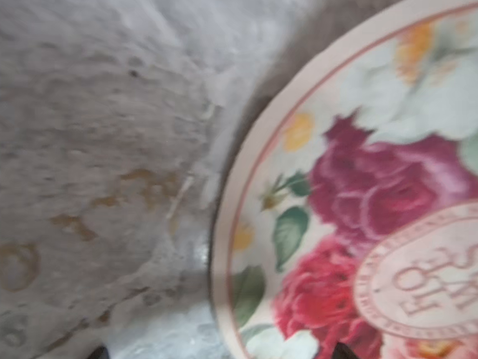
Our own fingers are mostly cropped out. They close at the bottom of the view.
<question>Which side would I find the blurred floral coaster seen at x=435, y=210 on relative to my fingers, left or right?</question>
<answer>Right.</answer>
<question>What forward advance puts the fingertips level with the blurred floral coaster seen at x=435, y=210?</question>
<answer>27 mm.</answer>
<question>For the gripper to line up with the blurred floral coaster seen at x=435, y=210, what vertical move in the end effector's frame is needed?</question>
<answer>Up: 37 mm.</answer>
